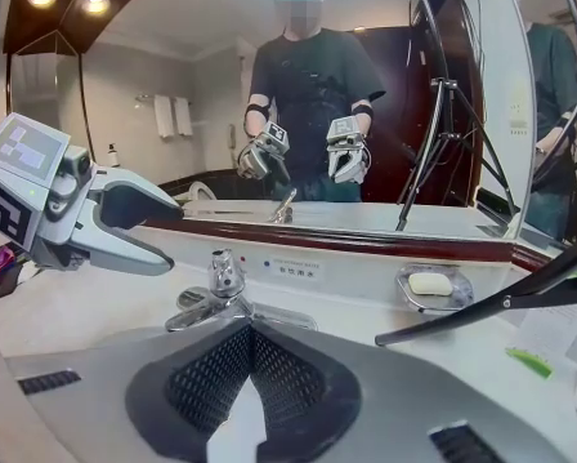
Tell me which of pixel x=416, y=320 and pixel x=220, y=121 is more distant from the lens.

pixel x=220, y=121

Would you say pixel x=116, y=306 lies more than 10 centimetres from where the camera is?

yes

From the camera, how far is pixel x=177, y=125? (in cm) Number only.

141.8

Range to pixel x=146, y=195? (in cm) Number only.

17.4

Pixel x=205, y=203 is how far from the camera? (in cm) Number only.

104.3

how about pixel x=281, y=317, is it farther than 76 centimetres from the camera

no

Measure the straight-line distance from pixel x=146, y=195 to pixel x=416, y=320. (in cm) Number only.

42.5

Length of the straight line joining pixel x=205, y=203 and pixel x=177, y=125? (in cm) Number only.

101.9

